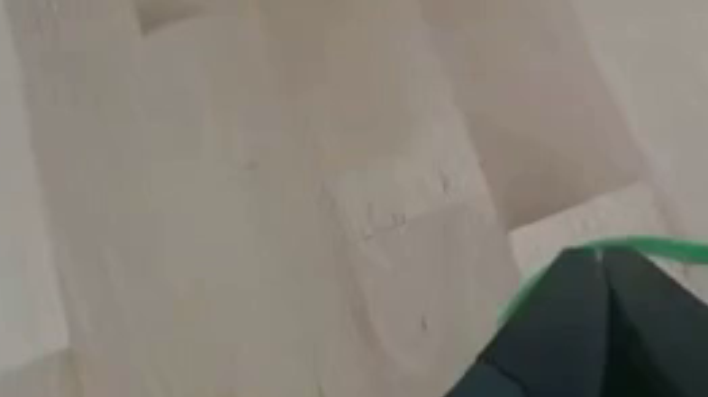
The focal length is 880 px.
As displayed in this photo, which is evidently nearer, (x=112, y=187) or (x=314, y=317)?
(x=314, y=317)

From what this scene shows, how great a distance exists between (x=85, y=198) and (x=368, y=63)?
104 mm

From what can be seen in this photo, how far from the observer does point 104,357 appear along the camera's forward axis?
11.36 inches

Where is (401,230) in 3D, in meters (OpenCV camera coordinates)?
(0.016, 0.010, 0.274)

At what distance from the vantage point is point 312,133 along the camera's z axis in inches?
11.47

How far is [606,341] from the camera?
82 mm

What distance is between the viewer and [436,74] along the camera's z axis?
28.6 cm

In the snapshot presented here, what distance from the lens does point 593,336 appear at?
8.0cm

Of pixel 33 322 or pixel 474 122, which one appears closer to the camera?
pixel 474 122

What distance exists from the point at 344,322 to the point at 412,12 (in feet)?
0.346

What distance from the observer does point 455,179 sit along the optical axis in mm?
274

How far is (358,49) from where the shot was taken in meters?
0.296

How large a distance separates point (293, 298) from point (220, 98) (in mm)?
74

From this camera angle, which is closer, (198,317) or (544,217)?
(544,217)

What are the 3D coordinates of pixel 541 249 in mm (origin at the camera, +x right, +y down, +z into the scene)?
(57, 15, 260)

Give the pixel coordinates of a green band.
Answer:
(706, 255)

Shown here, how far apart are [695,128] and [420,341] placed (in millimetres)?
106

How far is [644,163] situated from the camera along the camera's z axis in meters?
0.258
